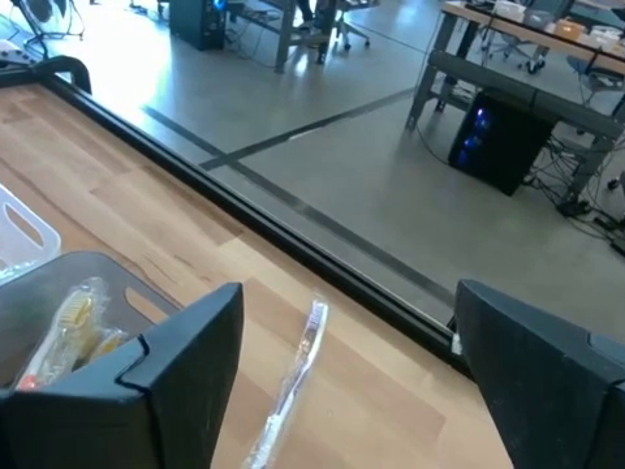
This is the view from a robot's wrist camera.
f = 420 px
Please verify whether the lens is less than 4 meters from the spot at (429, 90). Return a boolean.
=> True
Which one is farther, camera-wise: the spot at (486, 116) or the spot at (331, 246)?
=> spot at (486, 116)
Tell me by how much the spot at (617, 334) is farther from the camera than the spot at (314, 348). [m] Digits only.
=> 1.41
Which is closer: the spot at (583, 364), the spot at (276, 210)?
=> spot at (583, 364)
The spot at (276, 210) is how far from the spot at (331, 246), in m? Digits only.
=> 0.32
